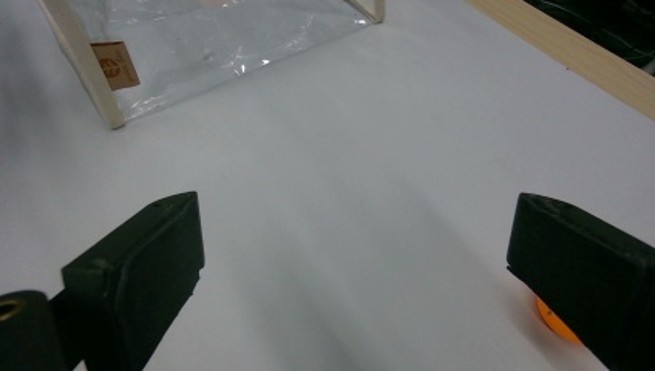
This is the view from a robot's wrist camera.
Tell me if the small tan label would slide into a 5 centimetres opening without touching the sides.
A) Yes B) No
A
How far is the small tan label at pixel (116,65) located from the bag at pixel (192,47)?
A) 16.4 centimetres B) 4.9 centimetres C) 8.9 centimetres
C
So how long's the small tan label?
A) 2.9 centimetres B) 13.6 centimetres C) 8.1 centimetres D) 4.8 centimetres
A
